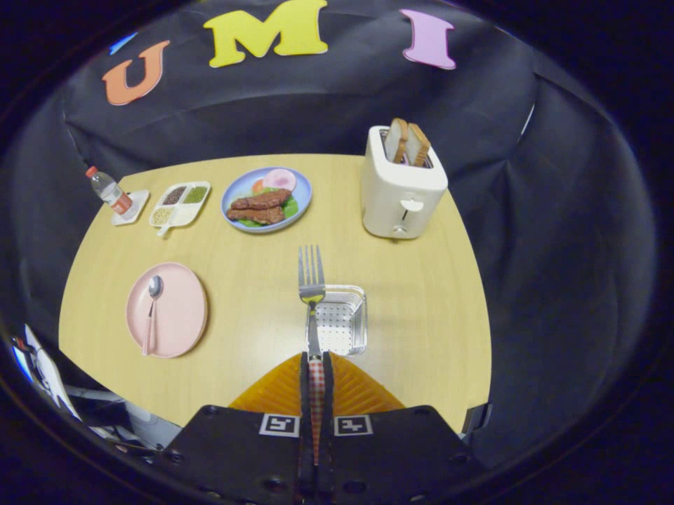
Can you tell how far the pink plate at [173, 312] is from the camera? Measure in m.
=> Approx. 0.330 metres.
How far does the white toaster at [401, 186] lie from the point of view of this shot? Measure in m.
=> Approx. 0.316 metres.
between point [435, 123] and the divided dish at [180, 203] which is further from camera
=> Point [435, 123].
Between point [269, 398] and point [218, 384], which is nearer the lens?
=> Point [269, 398].
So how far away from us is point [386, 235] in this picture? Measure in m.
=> Approx. 0.438 metres.
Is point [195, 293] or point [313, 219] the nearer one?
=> Point [195, 293].
